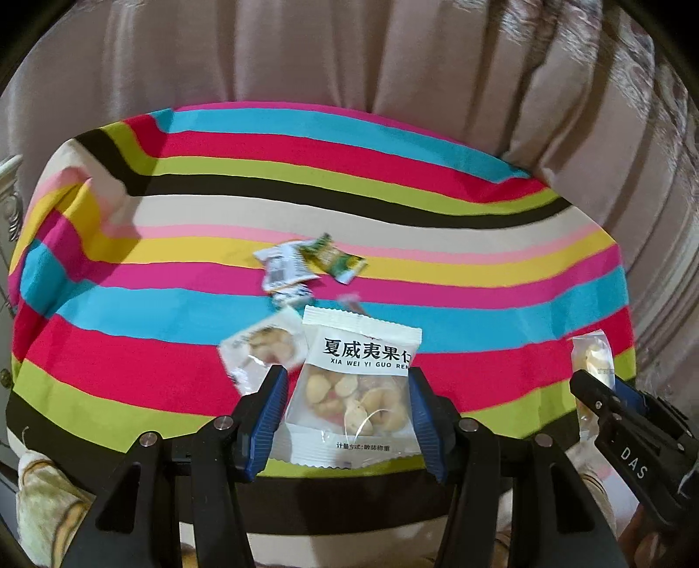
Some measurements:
**Compared to pixel (533, 285), how much farther from the lens is pixel (357, 168) (inches)?**
2.9 in

**Say which is more distant from the camera: pixel (445, 136) or pixel (237, 131).**
Pixel (445, 136)

**What's the range from the camera to pixel (383, 299) (inches)?**
12.0 in

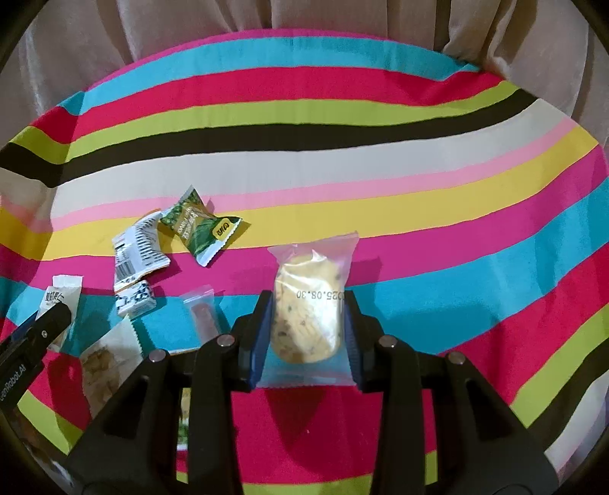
**Compared to pixel (305, 306), how much farther from the lens is pixel (133, 156) (inches)?**
5.5 in

**Say which is more distant from the camera: pixel (403, 233) or pixel (442, 152).**
Pixel (442, 152)

**What's the range from the camera to pixel (496, 209) (inches)?**
7.6 in

